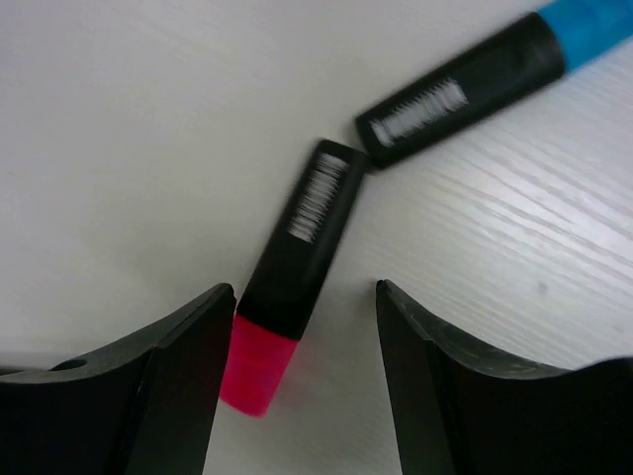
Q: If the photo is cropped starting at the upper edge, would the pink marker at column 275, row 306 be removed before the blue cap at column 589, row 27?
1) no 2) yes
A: 1
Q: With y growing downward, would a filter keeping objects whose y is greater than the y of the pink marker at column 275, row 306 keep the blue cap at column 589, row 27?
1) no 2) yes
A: 1
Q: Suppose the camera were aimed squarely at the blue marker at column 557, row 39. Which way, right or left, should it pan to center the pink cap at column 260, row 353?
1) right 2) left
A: 2
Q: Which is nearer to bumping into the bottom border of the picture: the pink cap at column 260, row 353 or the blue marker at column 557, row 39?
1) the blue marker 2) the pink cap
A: 2
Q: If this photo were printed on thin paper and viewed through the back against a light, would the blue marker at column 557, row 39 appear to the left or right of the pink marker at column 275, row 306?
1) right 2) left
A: 2
